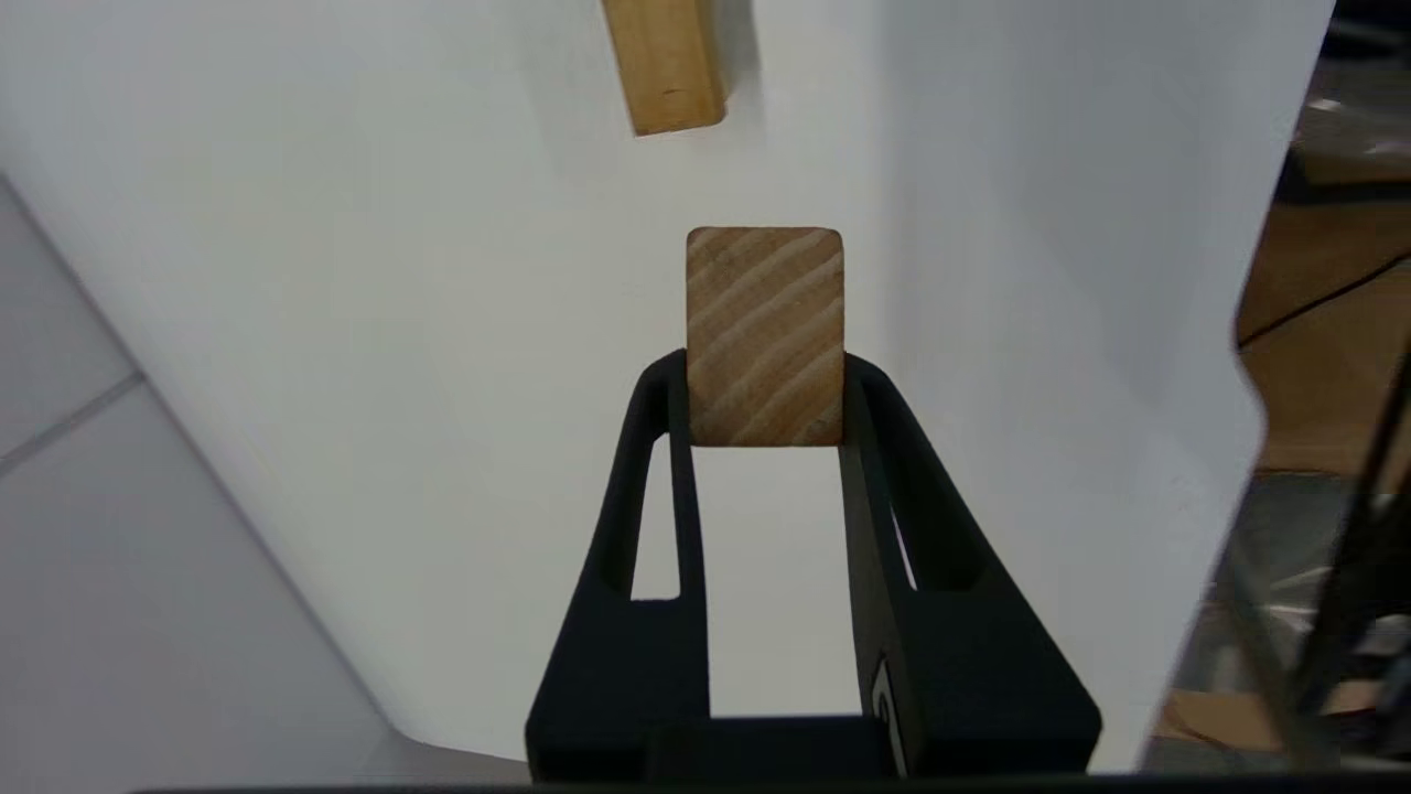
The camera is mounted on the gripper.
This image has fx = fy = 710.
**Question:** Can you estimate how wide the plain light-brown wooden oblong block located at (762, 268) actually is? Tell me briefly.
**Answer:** Probably around 2.4 cm.

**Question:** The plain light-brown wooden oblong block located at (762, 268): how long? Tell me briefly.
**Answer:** close to 3.4 cm

